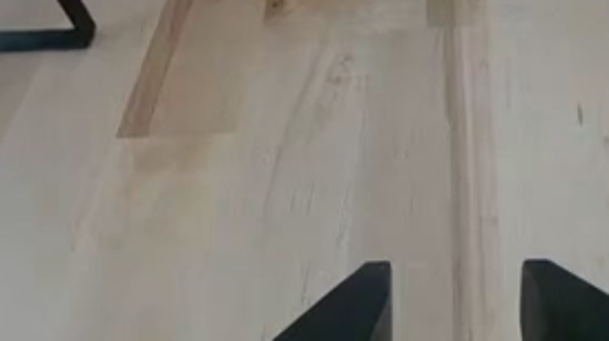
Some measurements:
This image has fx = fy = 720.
pixel 3,279 distance to camera - 23.6 centimetres
lens-to-pixel 313,252 distance - 21.6 centimetres
pixel 317,101 distance from viewpoint - 25.3 centimetres
